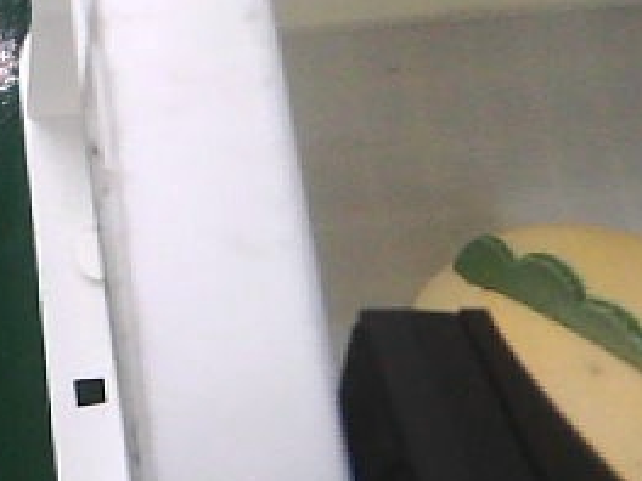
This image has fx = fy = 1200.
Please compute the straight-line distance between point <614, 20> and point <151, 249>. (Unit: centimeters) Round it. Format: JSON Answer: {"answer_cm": 29}
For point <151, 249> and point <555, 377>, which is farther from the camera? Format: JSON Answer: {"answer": "point <555, 377>"}
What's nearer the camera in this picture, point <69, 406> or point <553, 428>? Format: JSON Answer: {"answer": "point <553, 428>"}
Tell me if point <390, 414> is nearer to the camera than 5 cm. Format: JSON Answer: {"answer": false}
